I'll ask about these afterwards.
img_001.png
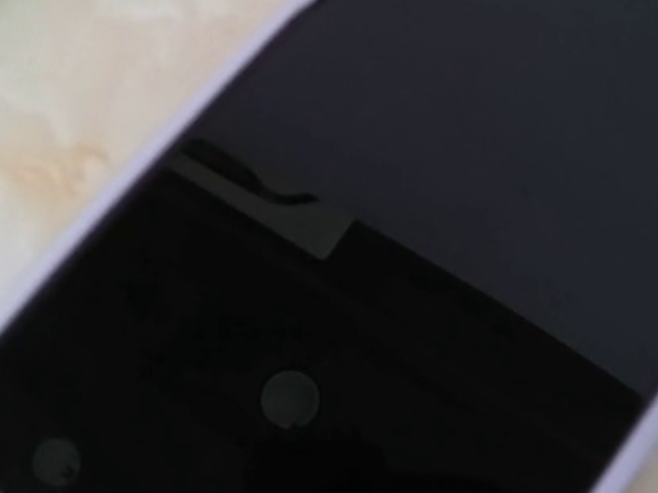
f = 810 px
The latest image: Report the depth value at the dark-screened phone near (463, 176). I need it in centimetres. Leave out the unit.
10.9
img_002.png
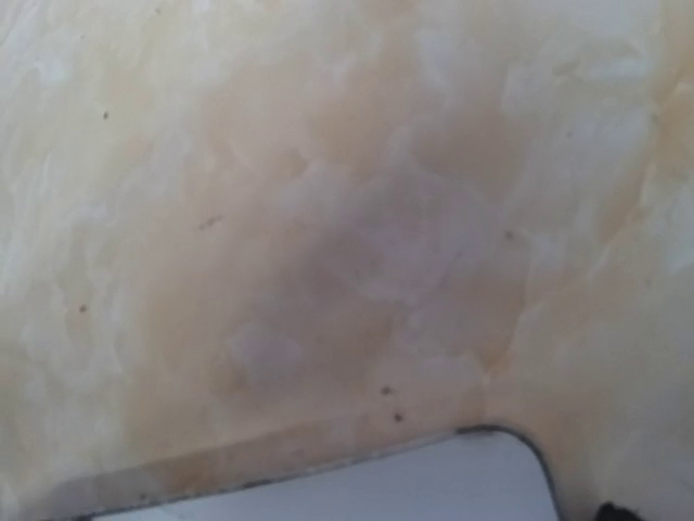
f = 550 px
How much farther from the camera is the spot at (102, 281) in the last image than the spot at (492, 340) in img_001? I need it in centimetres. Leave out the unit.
5.8
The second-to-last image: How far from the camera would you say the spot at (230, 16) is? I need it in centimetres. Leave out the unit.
12.5
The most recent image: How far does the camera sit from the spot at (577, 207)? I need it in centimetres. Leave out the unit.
10.6
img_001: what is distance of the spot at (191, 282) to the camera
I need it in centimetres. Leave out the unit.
10.3
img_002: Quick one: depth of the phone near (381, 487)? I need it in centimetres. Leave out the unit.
11.2
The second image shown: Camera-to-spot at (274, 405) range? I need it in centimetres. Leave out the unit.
12.8
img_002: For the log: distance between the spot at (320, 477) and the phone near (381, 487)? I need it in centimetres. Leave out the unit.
1.6
